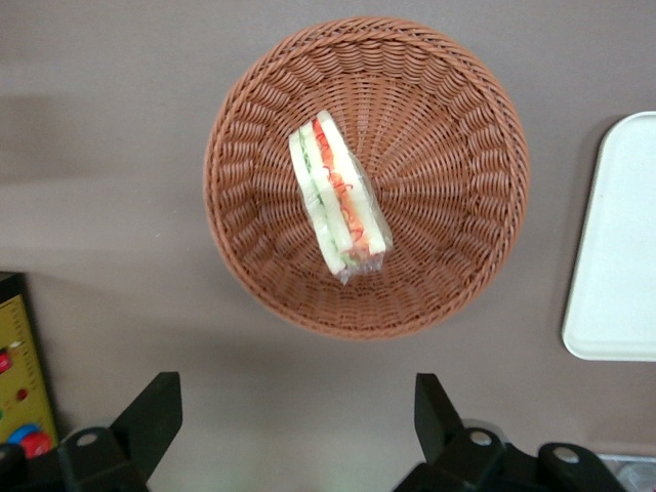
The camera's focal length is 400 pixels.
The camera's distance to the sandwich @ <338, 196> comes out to 31.4 cm.
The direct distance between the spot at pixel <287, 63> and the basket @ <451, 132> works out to 16.4 cm.
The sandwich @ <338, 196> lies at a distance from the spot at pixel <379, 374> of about 26.4 cm.
